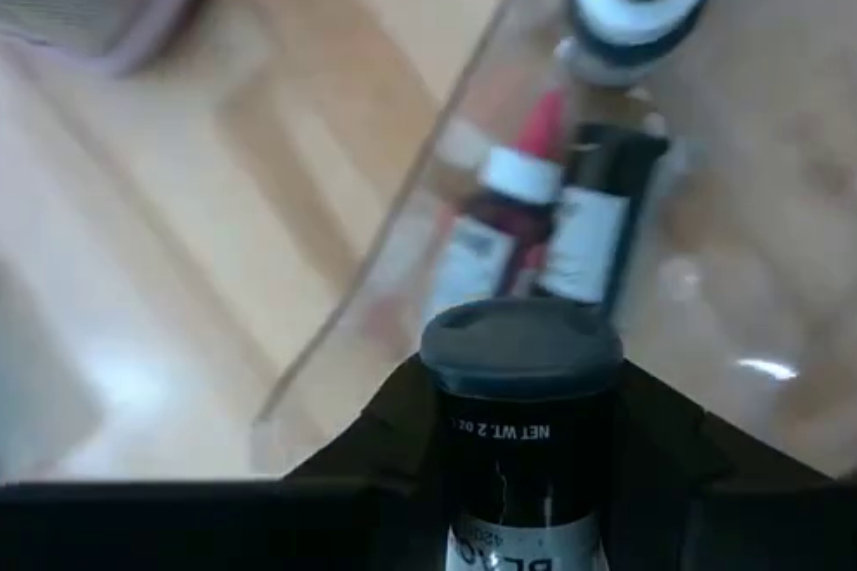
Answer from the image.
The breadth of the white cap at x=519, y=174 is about 1.7 cm.
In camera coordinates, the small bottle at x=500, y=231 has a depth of 21.0 cm.
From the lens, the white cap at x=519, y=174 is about 20.5 cm away.
